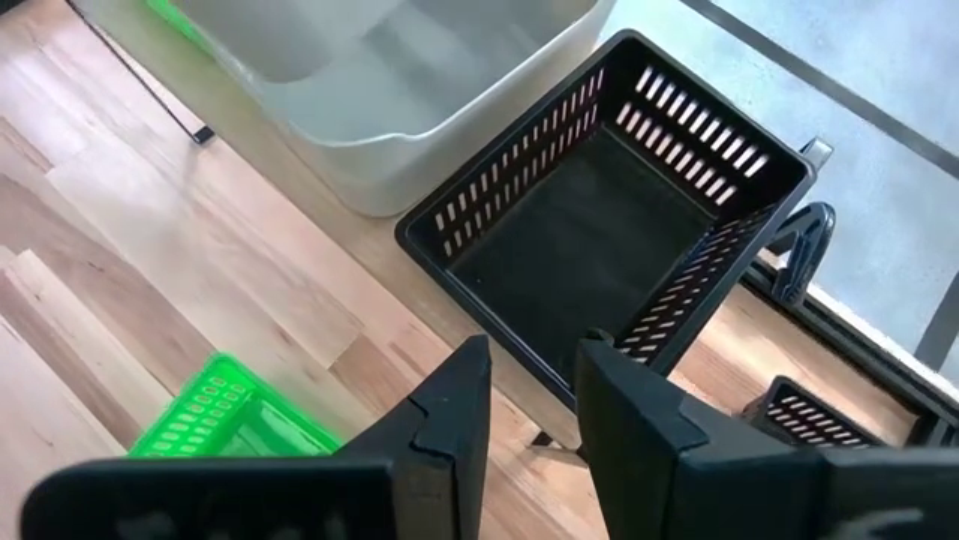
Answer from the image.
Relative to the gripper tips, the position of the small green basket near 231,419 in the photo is lower.
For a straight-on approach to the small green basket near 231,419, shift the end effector 19.9 centimeters left and 17.1 centimeters down.
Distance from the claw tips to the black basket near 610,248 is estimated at 15.1 centimeters.
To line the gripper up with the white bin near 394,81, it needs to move 6.5 centimeters left.
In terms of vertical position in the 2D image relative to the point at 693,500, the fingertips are further up.
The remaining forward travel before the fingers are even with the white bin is 21.0 centimeters.
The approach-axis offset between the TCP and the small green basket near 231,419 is 20.0 centimeters.
